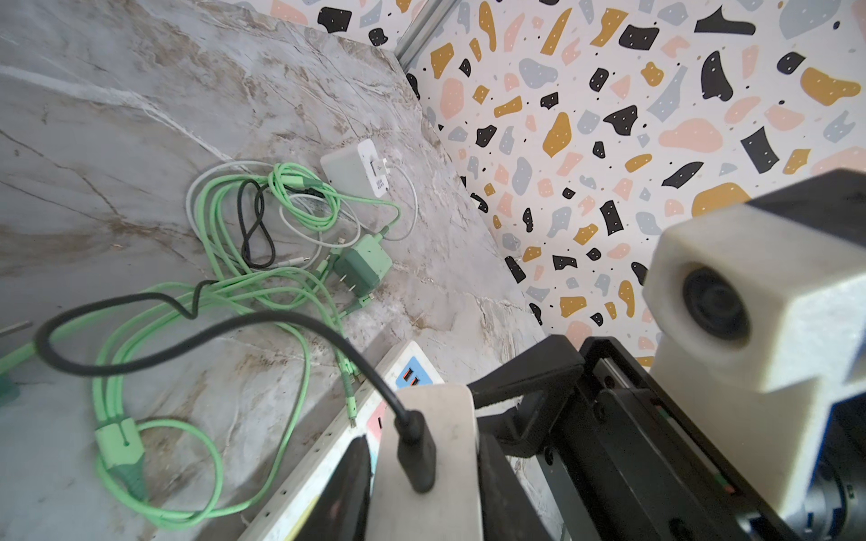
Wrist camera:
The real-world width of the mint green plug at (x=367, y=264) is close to 49 mm.
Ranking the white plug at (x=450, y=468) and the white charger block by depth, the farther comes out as the white charger block.
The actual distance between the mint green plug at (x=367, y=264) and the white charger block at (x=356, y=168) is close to 88 mm.
